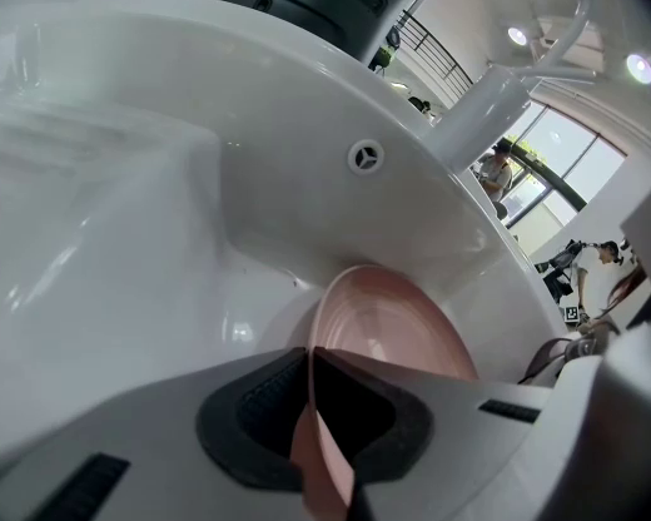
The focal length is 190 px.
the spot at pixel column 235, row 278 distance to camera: 134 mm
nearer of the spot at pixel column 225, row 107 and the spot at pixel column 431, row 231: the spot at pixel column 225, row 107
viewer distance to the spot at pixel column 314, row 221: 155 mm
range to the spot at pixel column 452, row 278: 255 mm
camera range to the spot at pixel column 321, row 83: 89 mm
